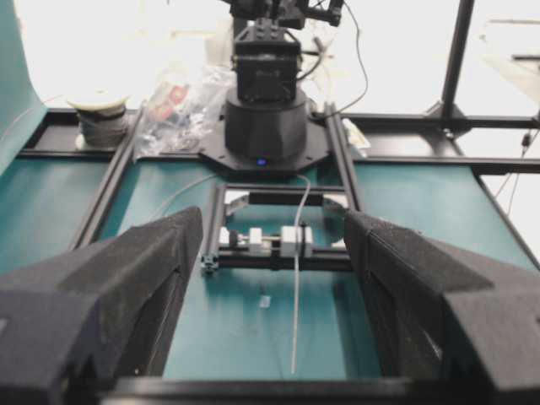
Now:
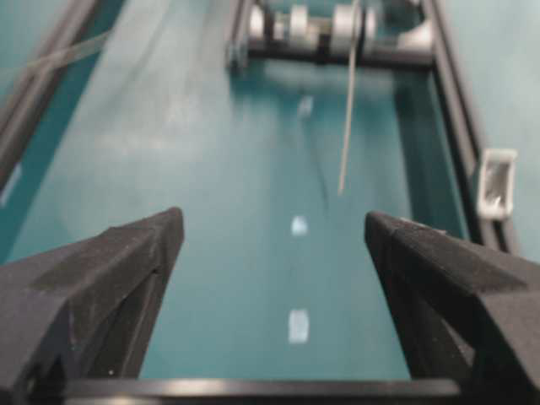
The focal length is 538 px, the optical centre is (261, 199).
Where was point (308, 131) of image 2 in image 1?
[267, 321]
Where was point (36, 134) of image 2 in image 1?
hidden
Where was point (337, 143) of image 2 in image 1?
[289, 329]
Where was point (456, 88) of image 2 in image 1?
hidden
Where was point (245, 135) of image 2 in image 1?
[219, 327]
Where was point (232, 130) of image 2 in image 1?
[208, 324]
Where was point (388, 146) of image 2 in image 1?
[329, 329]
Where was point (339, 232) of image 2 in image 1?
hidden
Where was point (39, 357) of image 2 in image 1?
on the gripper
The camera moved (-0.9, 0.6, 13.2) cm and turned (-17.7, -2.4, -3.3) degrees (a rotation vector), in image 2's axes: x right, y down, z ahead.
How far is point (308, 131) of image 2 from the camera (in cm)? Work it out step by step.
Same point in image 1: (267, 321)
Lens distortion: small
Without the rotation = (267, 321) rotated by (17.7, 2.4, 3.3) degrees = (287, 154)
Parallax in y = 154 - 131 = 23 px
Pixels from centre = 154 - 199 = -45 px
Depth = (focal length × move down - pixels from centre × move ahead) / parallax = (538 × 0.6 - (-45) × 13.2) / 23 = (322.8 - (-594)) / 23 = 916.8 / 23 = 39.9 cm
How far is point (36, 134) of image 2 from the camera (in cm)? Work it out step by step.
Same point in image 1: hidden, so can't triangulate
Depth ≈ 39.1 cm
